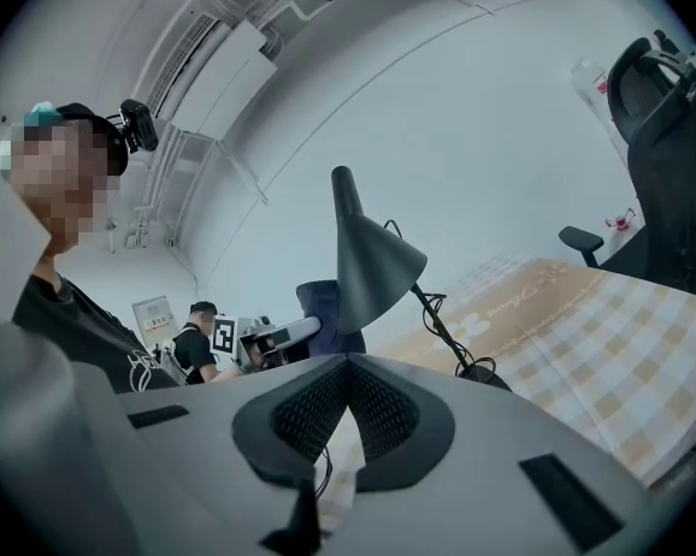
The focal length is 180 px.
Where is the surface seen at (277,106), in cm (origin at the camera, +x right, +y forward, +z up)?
(-64.0, 116.9, 153.1)

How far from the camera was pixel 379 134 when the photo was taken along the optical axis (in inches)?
36.88

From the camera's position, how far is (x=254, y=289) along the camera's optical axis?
1632 mm

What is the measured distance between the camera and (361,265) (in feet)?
0.674

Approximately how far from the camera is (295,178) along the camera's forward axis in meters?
1.233

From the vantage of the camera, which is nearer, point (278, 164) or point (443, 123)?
point (443, 123)

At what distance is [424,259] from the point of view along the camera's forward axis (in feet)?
0.649

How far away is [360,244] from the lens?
0.218m

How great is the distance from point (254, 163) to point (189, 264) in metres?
1.799

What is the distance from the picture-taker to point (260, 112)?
1.247 m

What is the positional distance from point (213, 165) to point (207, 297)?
1654mm

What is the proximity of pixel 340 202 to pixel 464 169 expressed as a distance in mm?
970

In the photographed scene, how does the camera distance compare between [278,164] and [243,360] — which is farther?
[278,164]

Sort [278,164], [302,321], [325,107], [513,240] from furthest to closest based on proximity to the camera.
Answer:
[278,164] > [325,107] > [513,240] > [302,321]

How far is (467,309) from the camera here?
1.905 feet

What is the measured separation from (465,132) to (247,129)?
6.268ft

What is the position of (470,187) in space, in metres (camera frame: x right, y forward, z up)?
(0.674, 0.813, 0.489)

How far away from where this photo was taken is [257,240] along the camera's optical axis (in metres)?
1.502

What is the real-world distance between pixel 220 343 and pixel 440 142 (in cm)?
128.2

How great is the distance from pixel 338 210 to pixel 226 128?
1.883m

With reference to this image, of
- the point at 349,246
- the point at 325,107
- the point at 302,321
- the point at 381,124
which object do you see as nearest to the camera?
the point at 349,246

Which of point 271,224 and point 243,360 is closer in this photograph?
point 243,360

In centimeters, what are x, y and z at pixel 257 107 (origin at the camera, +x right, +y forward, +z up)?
(-91.5, 125.3, 168.2)
